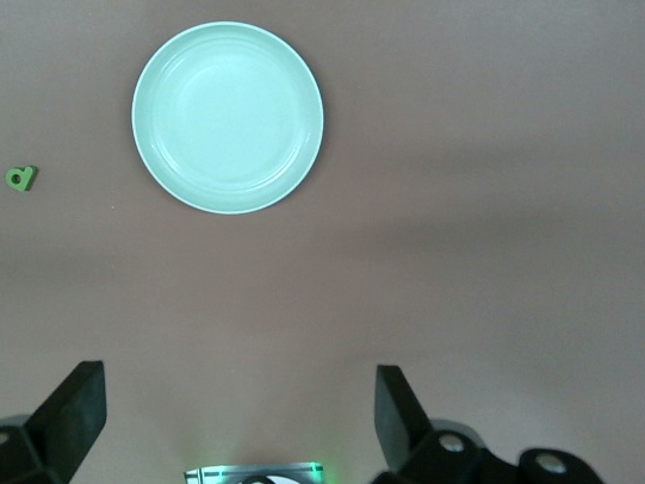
width of the green plate? Report lengths in cm. Digits only. Answer: 20.0
What's the range from the camera to the green plate? Report lengths in cm. Digits only. Answer: 49.8
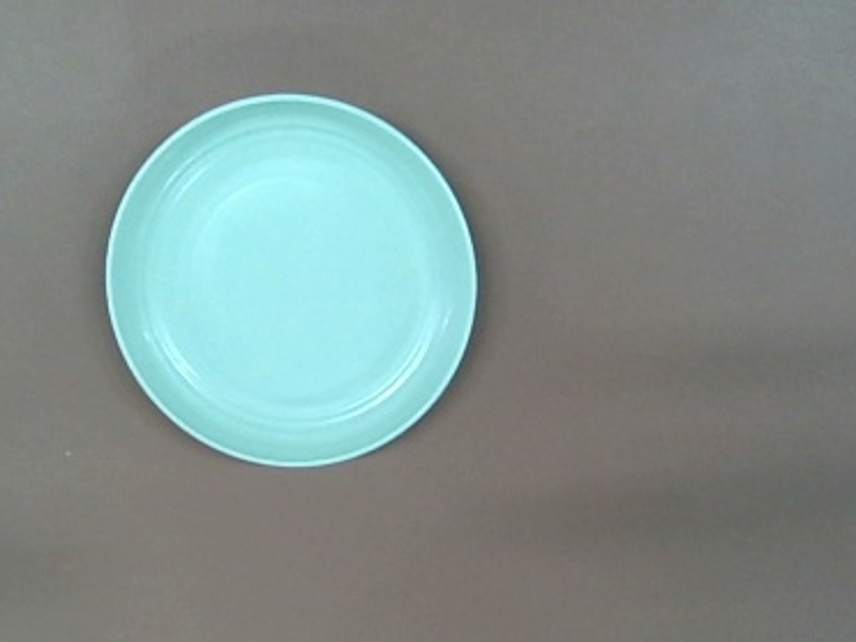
What's the range from the camera to the green plate? Report lengths in cm. Digits only. Answer: 49.8
